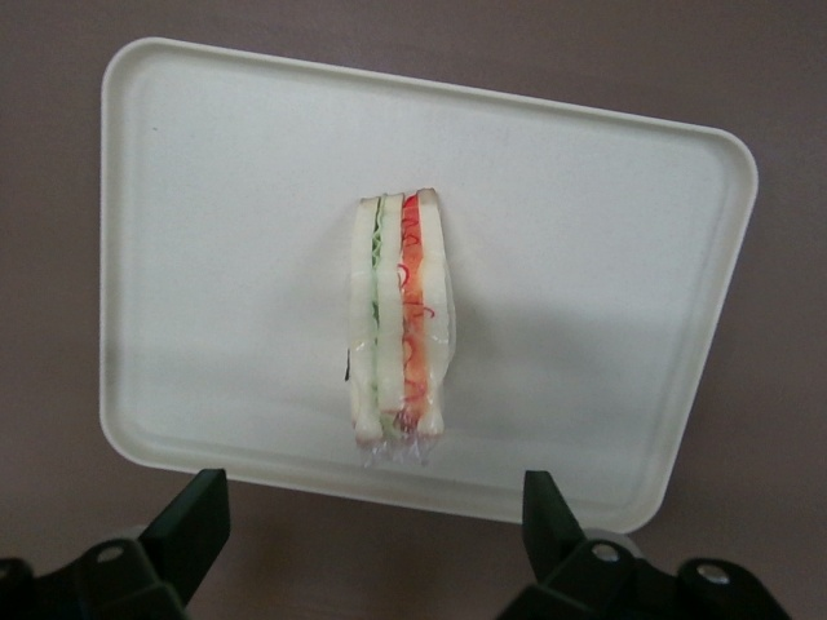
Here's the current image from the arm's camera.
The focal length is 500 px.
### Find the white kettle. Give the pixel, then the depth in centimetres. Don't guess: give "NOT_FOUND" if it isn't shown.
NOT_FOUND

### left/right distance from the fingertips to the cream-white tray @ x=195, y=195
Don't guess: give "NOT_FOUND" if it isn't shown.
left: 12.2 centimeters

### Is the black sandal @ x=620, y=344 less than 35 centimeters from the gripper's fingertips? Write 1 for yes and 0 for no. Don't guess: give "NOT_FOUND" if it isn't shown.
NOT_FOUND

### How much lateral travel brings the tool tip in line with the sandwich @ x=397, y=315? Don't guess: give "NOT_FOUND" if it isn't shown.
right: 0.3 centimeters

